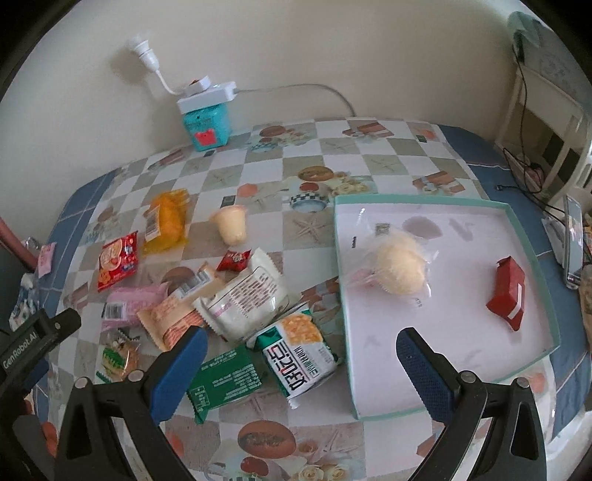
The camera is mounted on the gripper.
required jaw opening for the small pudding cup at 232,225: 36 mm
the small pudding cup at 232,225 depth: 247 mm
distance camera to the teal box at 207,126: 347 mm
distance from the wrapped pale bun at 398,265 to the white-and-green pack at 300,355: 111 mm
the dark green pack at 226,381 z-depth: 165 mm
